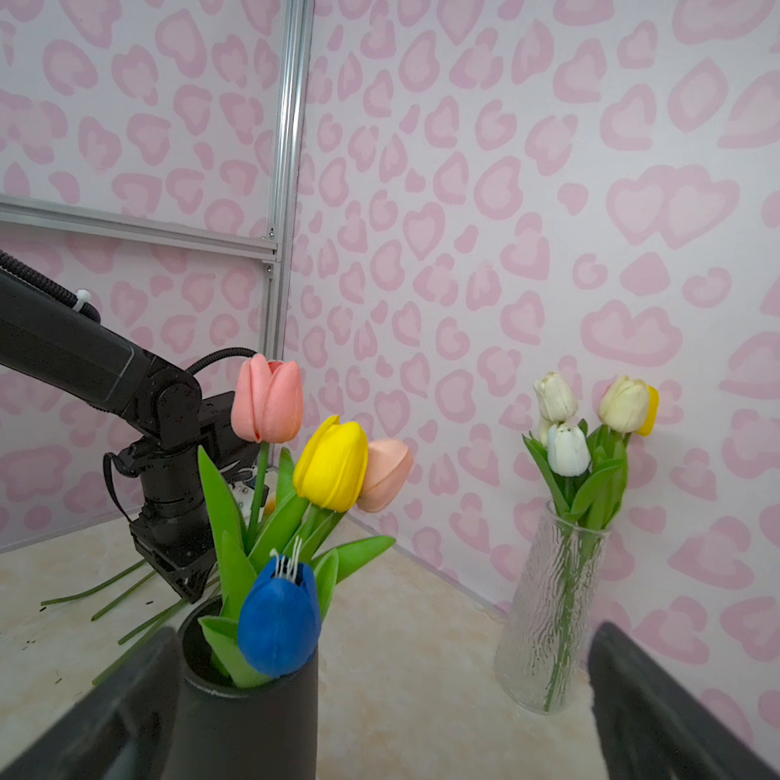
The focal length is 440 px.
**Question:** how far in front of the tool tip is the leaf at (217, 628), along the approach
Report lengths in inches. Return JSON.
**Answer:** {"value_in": 2.4}

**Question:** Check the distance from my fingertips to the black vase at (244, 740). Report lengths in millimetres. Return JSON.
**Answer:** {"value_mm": 155}

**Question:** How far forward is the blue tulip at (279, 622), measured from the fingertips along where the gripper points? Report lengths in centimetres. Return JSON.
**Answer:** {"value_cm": 5.1}

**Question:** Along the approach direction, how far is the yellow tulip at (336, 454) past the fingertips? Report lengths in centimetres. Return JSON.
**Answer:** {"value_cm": 12.3}

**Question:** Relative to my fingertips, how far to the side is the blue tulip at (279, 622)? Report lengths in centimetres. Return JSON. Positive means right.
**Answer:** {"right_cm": -3.7}

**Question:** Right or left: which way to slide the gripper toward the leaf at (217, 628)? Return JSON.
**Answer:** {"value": "left"}

